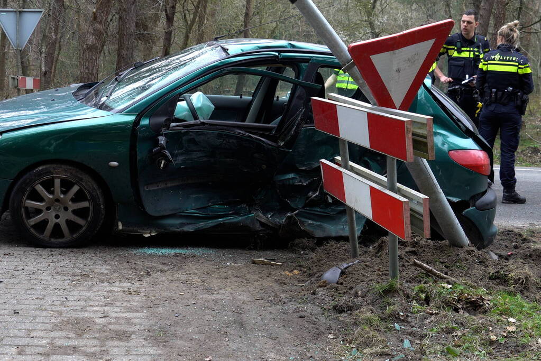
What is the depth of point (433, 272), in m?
3.98
